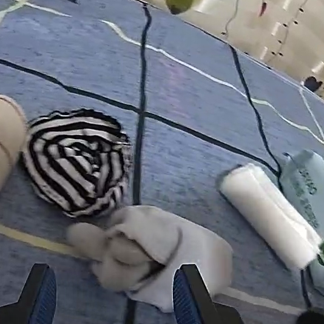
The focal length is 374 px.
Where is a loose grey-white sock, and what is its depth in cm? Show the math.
Location: (154, 253)
Edges: (132, 299), (167, 210)
Size in the image = √((167 − 132)² + (299 − 210)²) = 96 px
Physical size ≈ 5.2 cm
Depth = focal length × physical size ÷ size in the image = 374 × 5.2 ÷ 96 = 20.3 cm
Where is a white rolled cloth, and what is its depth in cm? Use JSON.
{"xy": [272, 217], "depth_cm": 29.0}
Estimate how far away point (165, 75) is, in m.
0.412
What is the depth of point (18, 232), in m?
0.210
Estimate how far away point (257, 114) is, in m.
0.452
